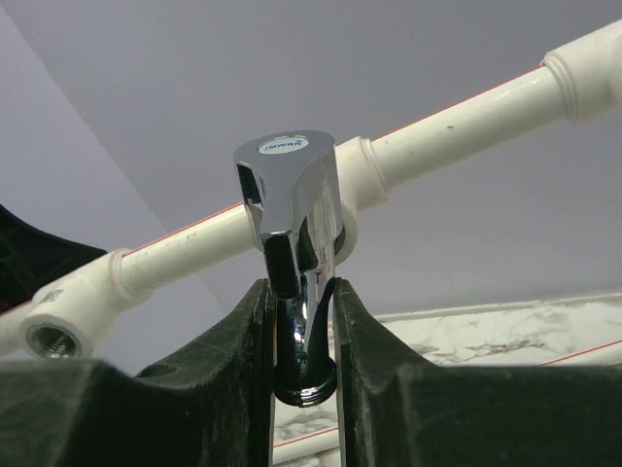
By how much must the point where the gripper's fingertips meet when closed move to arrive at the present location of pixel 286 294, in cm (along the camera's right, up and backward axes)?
(-0.6, 0.3, 3.2)

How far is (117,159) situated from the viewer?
2.637ft

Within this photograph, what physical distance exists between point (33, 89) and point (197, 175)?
30.7 centimetres

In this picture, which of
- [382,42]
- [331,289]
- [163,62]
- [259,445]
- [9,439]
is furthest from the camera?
[163,62]

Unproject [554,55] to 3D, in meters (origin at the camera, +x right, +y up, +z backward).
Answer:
(0.097, 0.071, -0.164)

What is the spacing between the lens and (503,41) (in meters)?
0.446

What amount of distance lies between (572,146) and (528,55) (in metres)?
0.120

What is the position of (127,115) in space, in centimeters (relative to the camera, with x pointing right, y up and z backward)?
(-31.4, 20.2, -72.9)

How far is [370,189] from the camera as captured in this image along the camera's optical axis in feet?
0.599

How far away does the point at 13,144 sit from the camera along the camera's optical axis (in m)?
0.675

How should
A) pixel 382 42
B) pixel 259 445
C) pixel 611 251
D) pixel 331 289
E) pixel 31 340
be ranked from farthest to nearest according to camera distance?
pixel 611 251
pixel 382 42
pixel 31 340
pixel 331 289
pixel 259 445

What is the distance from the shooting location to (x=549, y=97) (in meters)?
0.162

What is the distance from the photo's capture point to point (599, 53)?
5.99 inches

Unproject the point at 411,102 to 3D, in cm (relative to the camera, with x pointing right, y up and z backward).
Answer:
(12.6, 16.4, -52.5)

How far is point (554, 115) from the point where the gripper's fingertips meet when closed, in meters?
0.120

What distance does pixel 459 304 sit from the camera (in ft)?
2.219

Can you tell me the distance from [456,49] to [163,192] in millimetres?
572

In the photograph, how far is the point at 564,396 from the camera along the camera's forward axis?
0.032 meters

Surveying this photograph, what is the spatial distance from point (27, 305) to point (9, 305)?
73 millimetres

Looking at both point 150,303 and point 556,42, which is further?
point 150,303

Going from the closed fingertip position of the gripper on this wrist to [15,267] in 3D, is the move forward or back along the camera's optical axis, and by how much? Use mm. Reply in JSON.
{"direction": "forward", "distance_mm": 139}

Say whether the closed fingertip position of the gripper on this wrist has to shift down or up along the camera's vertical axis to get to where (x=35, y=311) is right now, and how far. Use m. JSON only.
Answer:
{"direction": "down", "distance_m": 0.019}

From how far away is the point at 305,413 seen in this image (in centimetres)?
63.5

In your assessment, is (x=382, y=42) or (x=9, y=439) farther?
(x=382, y=42)

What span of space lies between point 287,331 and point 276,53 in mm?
510

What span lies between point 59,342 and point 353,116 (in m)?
0.448

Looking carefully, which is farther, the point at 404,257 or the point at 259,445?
the point at 404,257
